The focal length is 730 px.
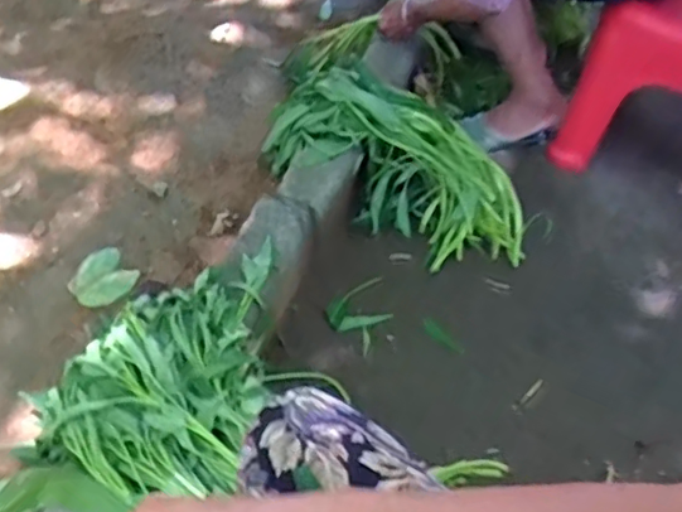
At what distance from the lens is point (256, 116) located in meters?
1.367

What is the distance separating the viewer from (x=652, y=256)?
123.6 centimetres

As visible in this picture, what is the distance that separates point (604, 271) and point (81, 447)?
0.844m

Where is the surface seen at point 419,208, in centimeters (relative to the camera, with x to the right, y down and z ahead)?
(13.2, -8.0, 123.9)

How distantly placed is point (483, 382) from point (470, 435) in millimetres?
89

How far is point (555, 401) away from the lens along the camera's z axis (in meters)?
1.018

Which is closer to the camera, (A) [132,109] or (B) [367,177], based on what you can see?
(B) [367,177]

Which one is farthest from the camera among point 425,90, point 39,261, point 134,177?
point 425,90

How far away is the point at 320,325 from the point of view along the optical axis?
108.5 centimetres

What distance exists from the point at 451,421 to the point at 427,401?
0.043 metres

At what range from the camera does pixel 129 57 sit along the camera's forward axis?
146.0cm

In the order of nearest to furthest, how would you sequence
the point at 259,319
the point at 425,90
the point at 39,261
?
the point at 259,319, the point at 39,261, the point at 425,90

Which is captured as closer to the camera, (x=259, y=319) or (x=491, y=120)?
(x=259, y=319)

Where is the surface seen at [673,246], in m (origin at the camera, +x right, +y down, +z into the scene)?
(0.571, -0.016, 1.253)

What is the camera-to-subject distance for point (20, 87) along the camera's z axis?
1.405 meters

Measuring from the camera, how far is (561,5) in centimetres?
136.7

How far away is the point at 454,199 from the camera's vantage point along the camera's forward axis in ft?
3.959

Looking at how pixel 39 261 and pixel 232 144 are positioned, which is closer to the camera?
pixel 39 261

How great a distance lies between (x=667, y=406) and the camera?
102.2cm

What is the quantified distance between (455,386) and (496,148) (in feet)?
1.727

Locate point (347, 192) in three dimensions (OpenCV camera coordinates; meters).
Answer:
(0.010, -0.101, 1.169)

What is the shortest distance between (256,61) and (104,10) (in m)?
0.373

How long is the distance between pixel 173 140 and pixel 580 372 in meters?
0.778
